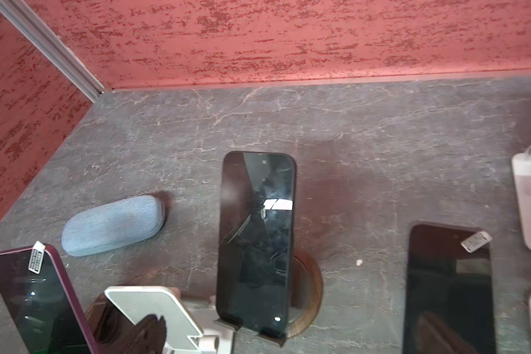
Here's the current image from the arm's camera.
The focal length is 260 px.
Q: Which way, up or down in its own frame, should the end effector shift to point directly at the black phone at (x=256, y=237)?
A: down
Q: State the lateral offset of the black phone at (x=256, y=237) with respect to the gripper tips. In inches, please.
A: left 0.8
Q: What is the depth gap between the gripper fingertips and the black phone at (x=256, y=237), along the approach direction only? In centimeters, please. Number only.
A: 12.1
